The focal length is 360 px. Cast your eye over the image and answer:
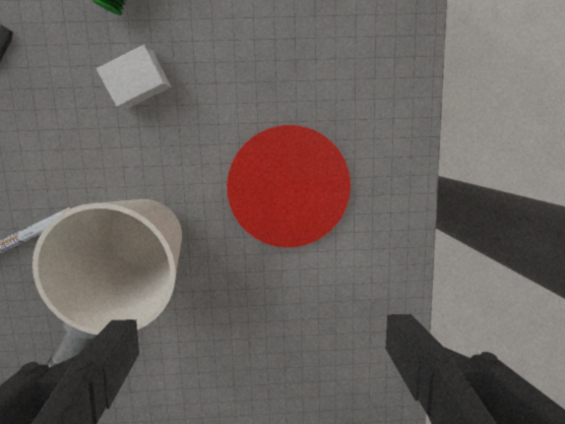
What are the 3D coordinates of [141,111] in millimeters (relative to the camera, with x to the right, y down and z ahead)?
(-107, -77, 269)

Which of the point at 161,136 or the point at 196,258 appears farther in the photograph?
the point at 196,258

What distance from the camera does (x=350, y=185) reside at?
28.8 cm

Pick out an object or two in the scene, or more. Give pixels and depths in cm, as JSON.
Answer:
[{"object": "pencil", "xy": [14, 239], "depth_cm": 27.6}, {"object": "block", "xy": [133, 77], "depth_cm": 24.3}, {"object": "cup", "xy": [108, 262], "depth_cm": 27.3}, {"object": "coaster", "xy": [289, 186], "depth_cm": 28.5}]

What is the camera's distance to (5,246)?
27.7 cm

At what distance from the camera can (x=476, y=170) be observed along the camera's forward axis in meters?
1.110

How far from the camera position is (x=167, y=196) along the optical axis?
0.285m

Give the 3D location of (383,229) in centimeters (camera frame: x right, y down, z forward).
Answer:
(8.4, 1.4, 30.2)

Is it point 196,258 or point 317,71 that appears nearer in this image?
point 317,71

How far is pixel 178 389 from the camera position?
0.322 metres

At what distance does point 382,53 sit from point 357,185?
0.102m

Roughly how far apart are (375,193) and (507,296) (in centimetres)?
116.4

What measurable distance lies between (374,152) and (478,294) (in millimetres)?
1118

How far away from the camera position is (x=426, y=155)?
29.1cm

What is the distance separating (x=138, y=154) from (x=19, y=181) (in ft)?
0.311

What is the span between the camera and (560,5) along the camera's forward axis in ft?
3.348

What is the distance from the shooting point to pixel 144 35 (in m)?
0.258
